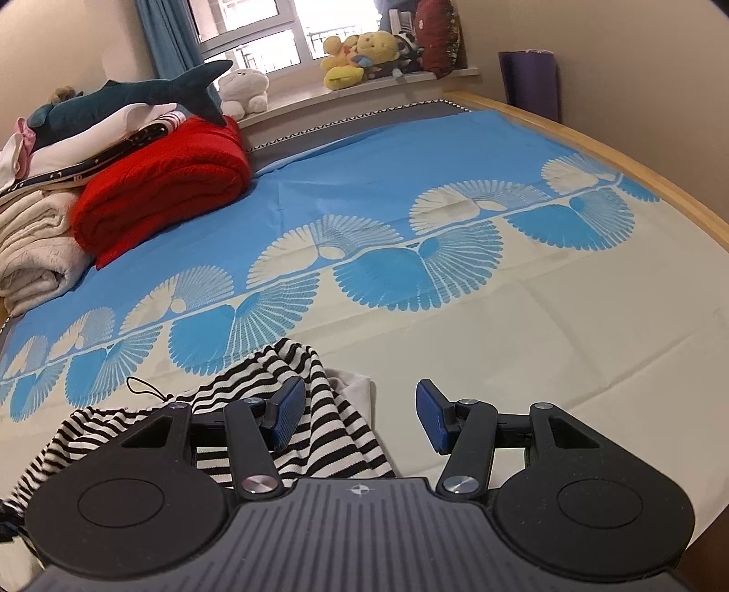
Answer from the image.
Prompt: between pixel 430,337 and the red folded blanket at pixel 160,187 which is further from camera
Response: the red folded blanket at pixel 160,187

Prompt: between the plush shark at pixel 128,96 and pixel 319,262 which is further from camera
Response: the plush shark at pixel 128,96

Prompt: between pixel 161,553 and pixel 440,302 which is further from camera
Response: pixel 440,302

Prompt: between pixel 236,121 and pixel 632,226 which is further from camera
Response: pixel 236,121

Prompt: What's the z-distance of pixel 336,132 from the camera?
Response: about 107.7 centimeters

